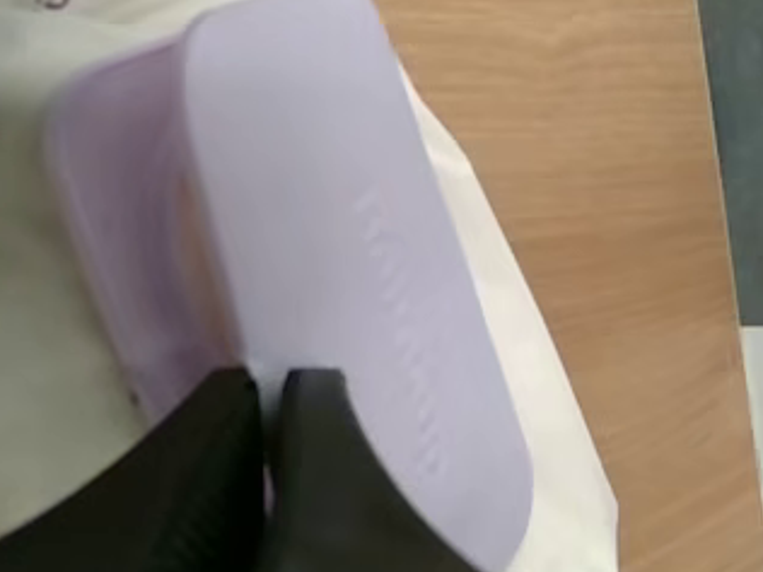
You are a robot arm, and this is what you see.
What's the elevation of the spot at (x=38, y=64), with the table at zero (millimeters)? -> about 83 mm
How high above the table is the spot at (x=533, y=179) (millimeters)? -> about 0 mm
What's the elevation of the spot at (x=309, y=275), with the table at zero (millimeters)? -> about 102 mm
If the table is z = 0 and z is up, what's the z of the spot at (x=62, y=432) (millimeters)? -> about 72 mm
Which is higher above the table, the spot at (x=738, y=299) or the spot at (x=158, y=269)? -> the spot at (x=158, y=269)
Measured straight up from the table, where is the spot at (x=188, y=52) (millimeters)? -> about 102 mm
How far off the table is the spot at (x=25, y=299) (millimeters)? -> about 70 mm
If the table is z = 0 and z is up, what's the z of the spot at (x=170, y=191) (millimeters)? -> about 95 mm
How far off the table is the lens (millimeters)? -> about 205 mm
